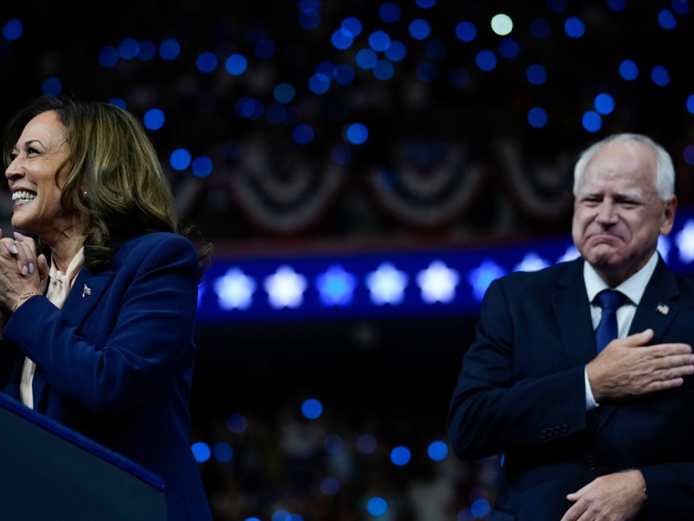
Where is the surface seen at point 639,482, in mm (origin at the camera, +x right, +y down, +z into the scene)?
(558, 422, 4893)

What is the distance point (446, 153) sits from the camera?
871 inches

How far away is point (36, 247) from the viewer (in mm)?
5087

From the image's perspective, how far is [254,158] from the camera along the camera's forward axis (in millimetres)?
21946

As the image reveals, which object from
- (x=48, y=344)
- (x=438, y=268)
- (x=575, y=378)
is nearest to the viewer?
(x=48, y=344)

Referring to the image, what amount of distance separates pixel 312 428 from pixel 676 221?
4.67 meters

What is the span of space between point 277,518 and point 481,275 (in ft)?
9.37

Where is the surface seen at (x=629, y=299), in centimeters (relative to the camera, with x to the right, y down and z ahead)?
(60, 8, 545)

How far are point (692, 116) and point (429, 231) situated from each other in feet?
8.00

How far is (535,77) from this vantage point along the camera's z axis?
25179 millimetres

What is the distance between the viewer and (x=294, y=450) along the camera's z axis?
73.8 ft

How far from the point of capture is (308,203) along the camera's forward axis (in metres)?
21.9

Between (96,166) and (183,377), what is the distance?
0.45 meters

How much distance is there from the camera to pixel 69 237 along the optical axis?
474 cm

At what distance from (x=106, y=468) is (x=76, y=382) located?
38 cm

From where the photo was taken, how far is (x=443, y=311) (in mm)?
22433

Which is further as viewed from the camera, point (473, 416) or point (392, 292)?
point (392, 292)

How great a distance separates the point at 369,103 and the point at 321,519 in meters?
5.24

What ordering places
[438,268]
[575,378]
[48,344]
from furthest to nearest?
[438,268] > [575,378] > [48,344]

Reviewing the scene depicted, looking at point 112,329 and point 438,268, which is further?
point 438,268

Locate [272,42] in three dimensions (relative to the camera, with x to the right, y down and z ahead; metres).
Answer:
(-0.76, -2.22, 26.07)

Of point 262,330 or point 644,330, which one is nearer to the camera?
point 644,330

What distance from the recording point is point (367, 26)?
26.8 metres
